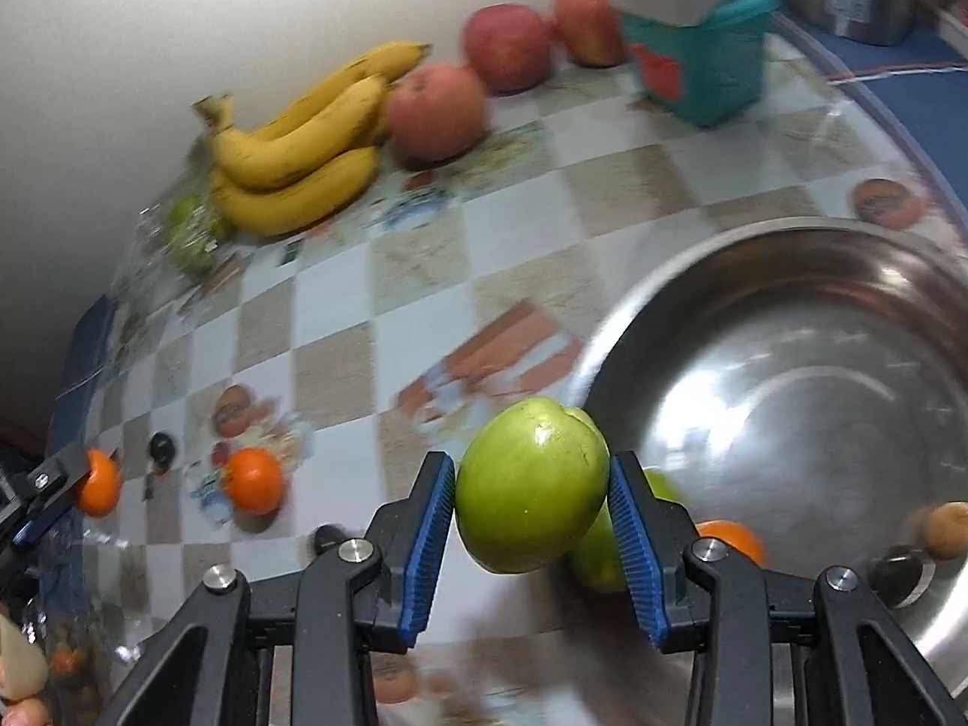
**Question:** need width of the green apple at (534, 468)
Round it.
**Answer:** around 2 inches

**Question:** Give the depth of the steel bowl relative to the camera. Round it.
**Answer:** around 7 inches

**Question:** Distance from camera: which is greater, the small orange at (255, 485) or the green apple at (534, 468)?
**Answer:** the small orange

